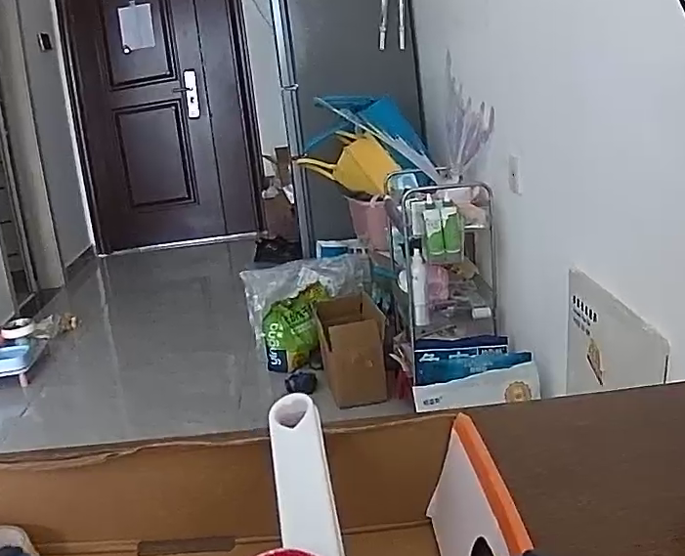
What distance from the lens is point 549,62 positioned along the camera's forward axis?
1464 mm

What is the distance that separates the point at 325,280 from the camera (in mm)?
2721

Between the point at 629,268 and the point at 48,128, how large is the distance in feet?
12.191

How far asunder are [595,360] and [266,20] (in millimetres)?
3727

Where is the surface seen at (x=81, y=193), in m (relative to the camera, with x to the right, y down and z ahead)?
(-1.700, -0.588, 4.580)

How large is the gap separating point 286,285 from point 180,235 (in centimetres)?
222.6

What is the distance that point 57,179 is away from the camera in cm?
407.8

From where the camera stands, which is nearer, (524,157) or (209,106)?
(524,157)

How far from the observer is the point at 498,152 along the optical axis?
192.4 centimetres

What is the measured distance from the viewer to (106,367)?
2.825 metres

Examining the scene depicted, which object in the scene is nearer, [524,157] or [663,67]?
[663,67]

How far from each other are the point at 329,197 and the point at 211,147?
190.6 centimetres

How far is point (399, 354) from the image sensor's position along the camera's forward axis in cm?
219.0

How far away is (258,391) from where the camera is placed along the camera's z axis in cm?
246.3

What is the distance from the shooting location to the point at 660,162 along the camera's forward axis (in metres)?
1.041

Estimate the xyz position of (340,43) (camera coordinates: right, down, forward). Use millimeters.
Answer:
(5, -961, 2873)

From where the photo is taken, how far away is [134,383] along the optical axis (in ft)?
8.692

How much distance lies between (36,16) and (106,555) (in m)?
4.379

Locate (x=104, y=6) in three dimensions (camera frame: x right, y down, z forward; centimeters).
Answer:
(-148.7, -180.5, 432.0)

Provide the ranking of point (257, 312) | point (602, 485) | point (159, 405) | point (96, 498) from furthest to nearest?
1. point (257, 312)
2. point (159, 405)
3. point (602, 485)
4. point (96, 498)

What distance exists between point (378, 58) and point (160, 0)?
7.001 ft

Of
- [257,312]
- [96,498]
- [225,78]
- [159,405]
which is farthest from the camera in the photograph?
[225,78]

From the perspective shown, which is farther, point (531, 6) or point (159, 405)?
point (159, 405)
